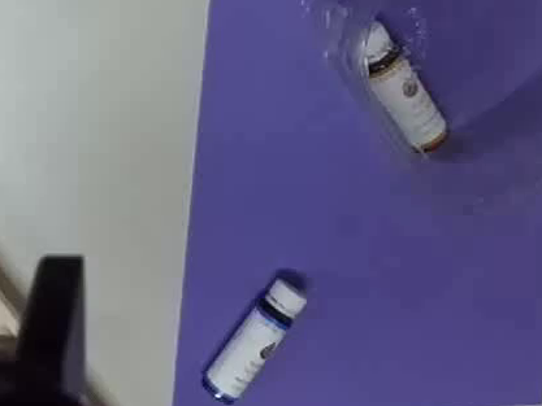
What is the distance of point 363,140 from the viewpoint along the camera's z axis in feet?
1.841

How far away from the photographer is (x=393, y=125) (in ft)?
1.820

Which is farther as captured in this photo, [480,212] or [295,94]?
[480,212]

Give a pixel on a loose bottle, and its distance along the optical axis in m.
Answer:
(254, 340), 0.555 m

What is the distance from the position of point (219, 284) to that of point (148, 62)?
14.1cm

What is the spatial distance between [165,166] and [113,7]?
94mm

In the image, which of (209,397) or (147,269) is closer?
(147,269)

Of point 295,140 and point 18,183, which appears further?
point 295,140

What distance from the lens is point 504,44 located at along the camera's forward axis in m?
0.570

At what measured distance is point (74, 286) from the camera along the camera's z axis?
143 millimetres

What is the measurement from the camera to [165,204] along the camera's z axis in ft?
1.753

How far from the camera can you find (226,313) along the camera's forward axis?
570 mm

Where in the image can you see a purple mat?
[356, 287]

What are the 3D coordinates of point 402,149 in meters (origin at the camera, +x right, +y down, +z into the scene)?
(0.076, -0.031, 0.571)

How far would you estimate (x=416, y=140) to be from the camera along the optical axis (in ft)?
1.811

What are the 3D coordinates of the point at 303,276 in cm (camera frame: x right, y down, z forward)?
(1.8, 4.4, 57.9)

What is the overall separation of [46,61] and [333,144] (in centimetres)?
17.2

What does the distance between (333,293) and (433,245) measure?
0.228 feet

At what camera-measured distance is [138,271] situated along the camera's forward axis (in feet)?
1.780
